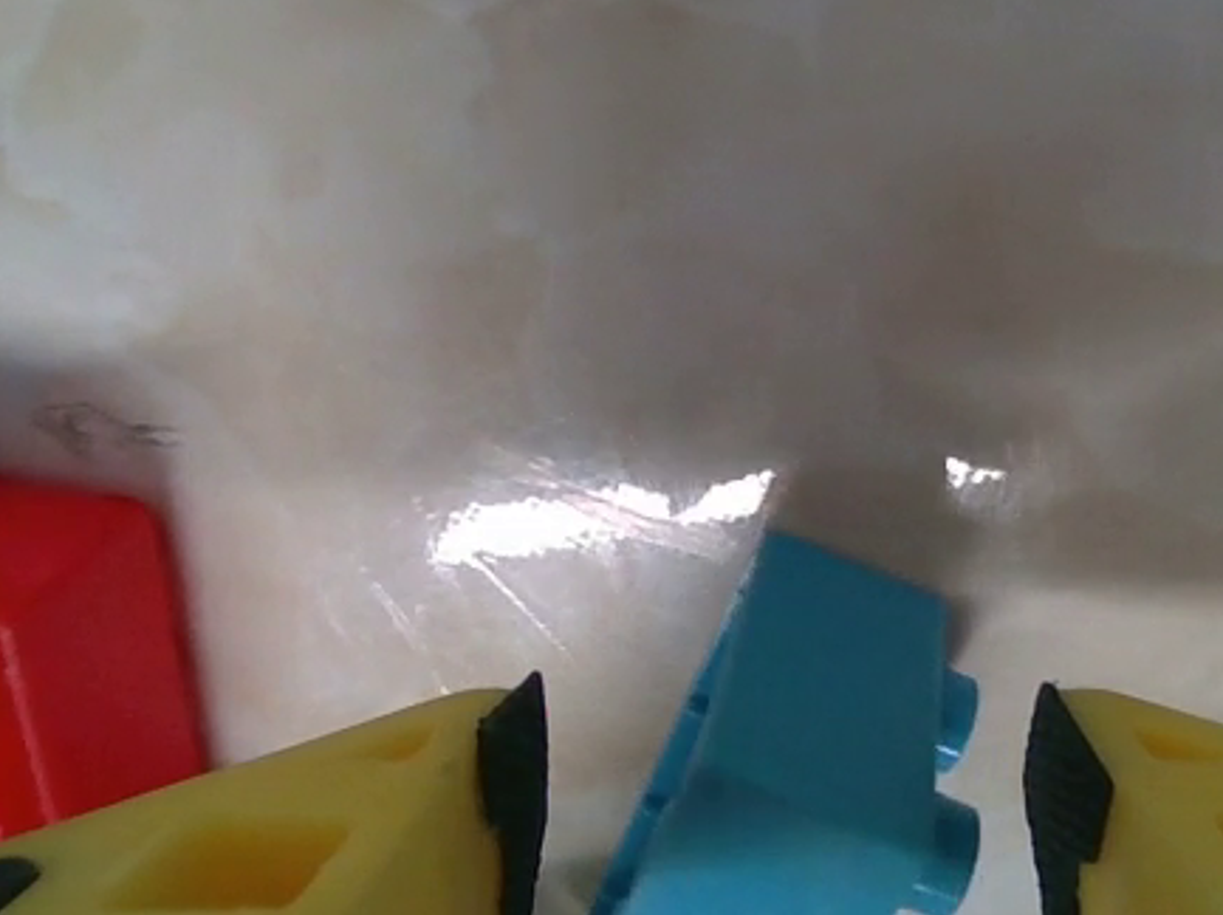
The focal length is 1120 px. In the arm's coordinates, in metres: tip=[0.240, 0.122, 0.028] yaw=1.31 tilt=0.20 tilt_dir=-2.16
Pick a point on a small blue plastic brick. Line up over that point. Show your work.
Small blue plastic brick: at (792, 820)
Where the gripper would land: (784, 742)
Offset right in the image ≈ 0.002 m
Offset up in the image ≈ 0.001 m
Image right, in the arm's axes = (cos(yaw), sin(yaw)) = (cos(1.31), sin(1.31)) = (0.258, 0.966)
Image up, in the arm's axes = (-sin(yaw), cos(yaw)) = (-0.966, 0.258)
Move = offset right × image right + offset up × image up = 0.002 × (0.258, 0.966) + 0.001 × (-0.966, 0.258) = (0.000, 0.002) m
Target = tip + move = (0.240, 0.122) + (0.000, 0.002) = (0.240, 0.124) m
Length of the move = √(0.000² + 0.002²) = 0.002 m
Already lined up (within 0.02 m)? 0.002 < 0.02, so yes
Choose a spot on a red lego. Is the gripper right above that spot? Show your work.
Red lego: at (32, 670)
Where the gripper would land: (784, 742)
Offset right in the image ≈ -0.069 m
Offset up in the image ≈ 0.000 m
Image right, in the arm's axes = (cos(yaw), sin(yaw)) = (cos(1.31), sin(1.31)) = (0.258, 0.966)
Image up, in the arm's axes = (-sin(yaw), cos(yaw)) = (-0.966, 0.258)
Move = offset right × image right + offset up × image up = -0.069 × (0.258, 0.966) + 0.000 × (-0.966, 0.258) = (-0.018, -0.067) m
Target = tip + move = (0.240, 0.122) + (-0.018, -0.067) = (0.222, 0.055) m
Length of the move = √((-0.018)² + (-0.067)²) = 0.069 m
Lined up (within 0.02 m)? 0.069 ≥ 0.02, so no
